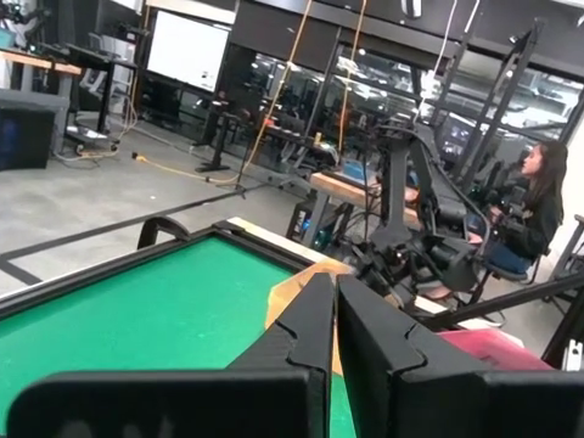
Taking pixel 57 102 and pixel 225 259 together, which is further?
pixel 57 102

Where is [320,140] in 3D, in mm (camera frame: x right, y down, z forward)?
(336, -917, 4628)

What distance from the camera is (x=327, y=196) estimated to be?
7.202 feet

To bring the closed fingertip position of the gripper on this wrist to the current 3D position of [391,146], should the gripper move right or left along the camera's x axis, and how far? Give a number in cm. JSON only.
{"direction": "right", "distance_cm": 17.9}

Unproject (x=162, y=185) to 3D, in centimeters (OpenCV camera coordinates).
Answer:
(-122.7, -31.7, 375.6)

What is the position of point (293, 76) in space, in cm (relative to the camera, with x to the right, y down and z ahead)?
(2.3, -170.0, 470.5)

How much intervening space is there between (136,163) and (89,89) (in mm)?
1088

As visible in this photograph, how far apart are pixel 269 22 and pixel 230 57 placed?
65.5 centimetres

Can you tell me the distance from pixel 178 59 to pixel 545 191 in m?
4.79

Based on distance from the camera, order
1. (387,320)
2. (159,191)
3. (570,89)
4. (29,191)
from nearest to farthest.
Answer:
(387,320) → (29,191) → (159,191) → (570,89)

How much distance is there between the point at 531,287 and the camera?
2.343ft

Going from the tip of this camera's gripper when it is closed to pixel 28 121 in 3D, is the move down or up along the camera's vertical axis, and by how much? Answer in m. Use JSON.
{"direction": "up", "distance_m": 0.750}

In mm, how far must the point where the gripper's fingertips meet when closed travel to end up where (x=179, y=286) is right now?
589

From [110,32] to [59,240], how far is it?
8.110ft

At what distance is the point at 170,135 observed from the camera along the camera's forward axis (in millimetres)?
5548

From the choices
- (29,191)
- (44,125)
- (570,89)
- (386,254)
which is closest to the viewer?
(386,254)

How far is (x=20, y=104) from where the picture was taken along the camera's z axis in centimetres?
293.5

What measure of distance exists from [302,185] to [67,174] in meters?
2.66

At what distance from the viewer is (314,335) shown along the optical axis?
0.07 meters

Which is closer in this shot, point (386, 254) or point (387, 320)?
point (387, 320)

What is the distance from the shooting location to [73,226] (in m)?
2.50

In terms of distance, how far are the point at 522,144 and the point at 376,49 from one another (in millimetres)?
1915

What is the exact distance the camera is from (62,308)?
20.26 inches

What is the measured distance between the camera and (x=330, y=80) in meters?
4.61

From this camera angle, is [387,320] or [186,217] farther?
[186,217]

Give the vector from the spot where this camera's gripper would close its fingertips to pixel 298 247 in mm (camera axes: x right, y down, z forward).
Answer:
(5, 51, 874)

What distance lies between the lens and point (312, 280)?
0.10m
